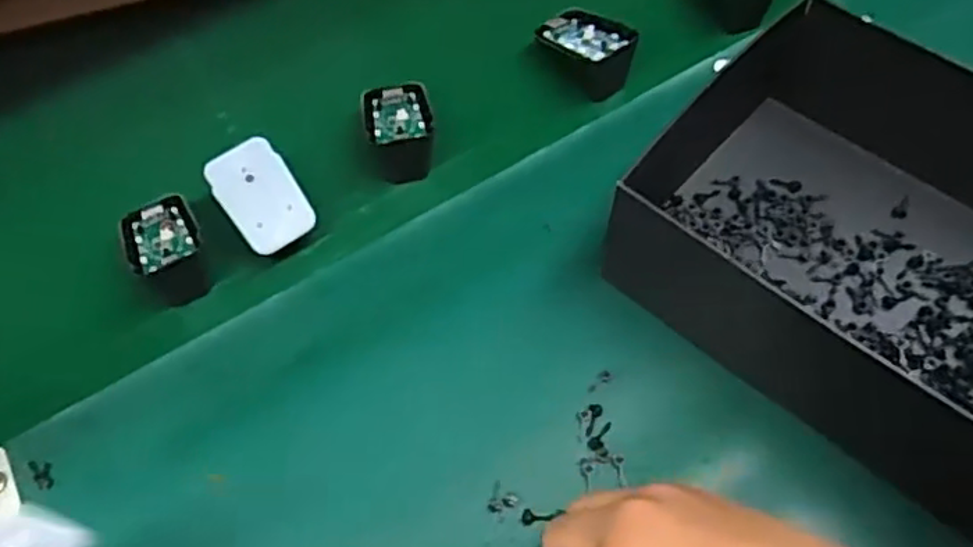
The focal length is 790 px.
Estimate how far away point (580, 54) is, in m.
0.521
